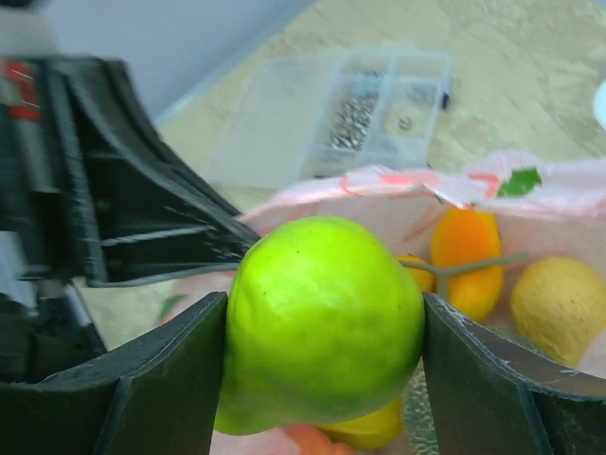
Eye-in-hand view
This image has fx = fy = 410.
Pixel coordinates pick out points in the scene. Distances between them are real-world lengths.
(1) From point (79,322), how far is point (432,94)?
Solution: about 489 mm
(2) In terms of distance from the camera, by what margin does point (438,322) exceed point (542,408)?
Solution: about 57 mm
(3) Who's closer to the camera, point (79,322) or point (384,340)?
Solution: point (384,340)
